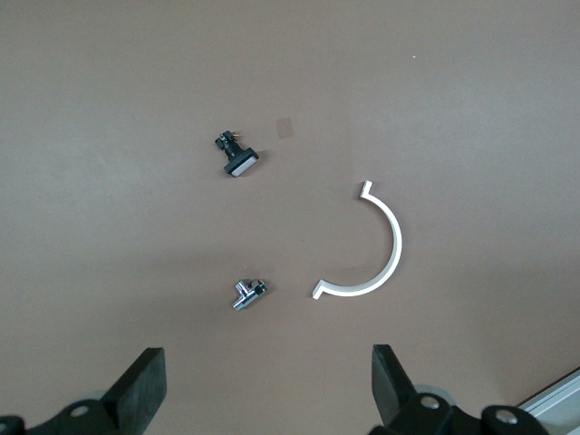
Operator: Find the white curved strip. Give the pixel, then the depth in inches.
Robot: (397, 244), 20.4 inches
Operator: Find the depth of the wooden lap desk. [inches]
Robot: There isn't a wooden lap desk in this view.
